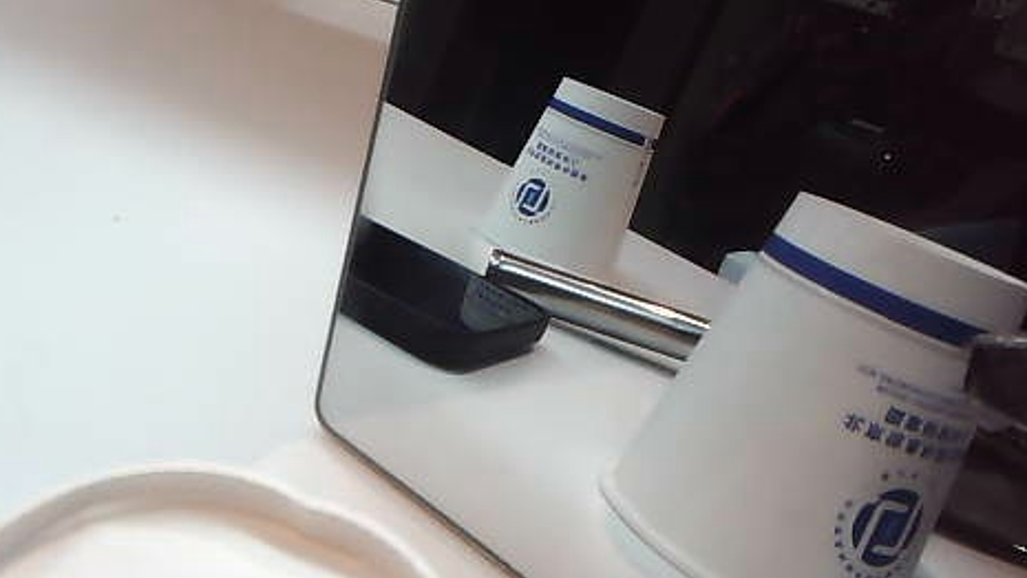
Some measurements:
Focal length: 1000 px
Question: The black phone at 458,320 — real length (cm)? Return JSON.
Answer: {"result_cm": 4.1}

